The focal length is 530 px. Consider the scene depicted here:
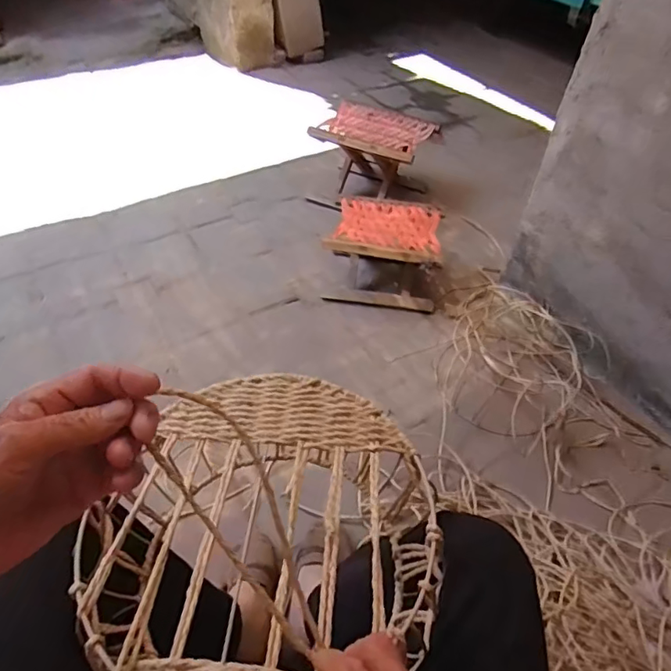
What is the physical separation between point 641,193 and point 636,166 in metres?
0.051

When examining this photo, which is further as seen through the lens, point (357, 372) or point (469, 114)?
point (469, 114)

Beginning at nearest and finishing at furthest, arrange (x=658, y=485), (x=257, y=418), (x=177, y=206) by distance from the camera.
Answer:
1. (x=257, y=418)
2. (x=658, y=485)
3. (x=177, y=206)

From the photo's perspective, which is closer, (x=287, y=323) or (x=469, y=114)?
(x=287, y=323)

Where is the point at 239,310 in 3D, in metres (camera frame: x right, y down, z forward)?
(-0.238, -0.061, 1.320)

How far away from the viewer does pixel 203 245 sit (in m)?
1.485

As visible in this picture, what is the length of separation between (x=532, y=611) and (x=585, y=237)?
0.923 metres

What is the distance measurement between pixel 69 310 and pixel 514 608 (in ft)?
3.948

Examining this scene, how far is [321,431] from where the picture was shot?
48.8 centimetres

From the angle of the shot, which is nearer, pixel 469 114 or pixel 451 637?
pixel 451 637

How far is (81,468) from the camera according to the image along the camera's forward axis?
30.6cm

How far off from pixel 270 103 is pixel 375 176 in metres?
0.891

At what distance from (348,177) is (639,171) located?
90.7cm

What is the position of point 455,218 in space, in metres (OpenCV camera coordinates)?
(0.382, -0.372, 1.695)

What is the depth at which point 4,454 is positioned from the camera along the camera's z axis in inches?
10.15

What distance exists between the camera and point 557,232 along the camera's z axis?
3.988 ft

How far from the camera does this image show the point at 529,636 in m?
0.426

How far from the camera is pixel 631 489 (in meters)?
1.070

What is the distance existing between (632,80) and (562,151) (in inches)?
7.65

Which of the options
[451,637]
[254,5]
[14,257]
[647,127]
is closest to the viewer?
[451,637]

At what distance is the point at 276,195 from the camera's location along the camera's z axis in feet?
5.533

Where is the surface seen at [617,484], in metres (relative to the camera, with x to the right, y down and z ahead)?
(0.571, 0.302, 1.077)

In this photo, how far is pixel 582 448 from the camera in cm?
112.2
